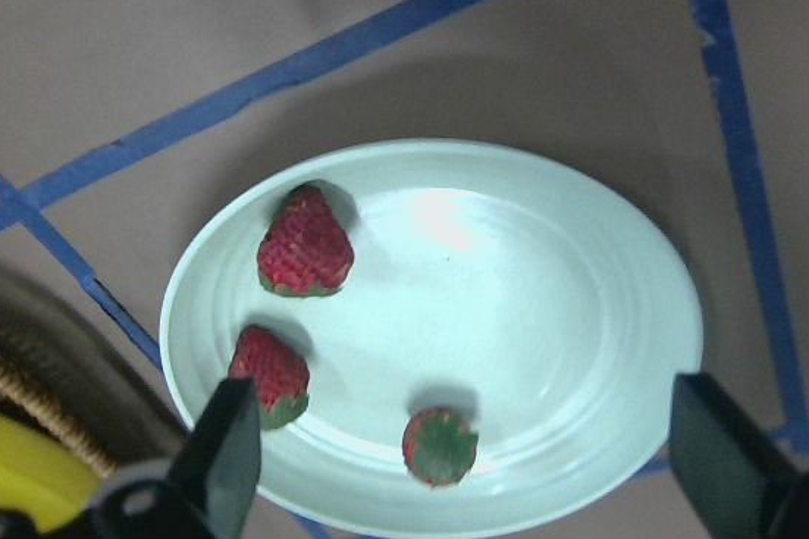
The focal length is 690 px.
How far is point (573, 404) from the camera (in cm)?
28.1
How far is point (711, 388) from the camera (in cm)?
13.5
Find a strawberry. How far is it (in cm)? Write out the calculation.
Position in the image: (263, 357)
Edges: (243, 331), (297, 416)
Size in the image = sqrt((297 - 243)^2 + (416 - 331)^2) = 101 px
Physical size: about 3.8 cm
Distance = focal length * physical size / size in the image = 690 * 3.8 / 101 = 26.0 cm
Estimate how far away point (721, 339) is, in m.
0.271
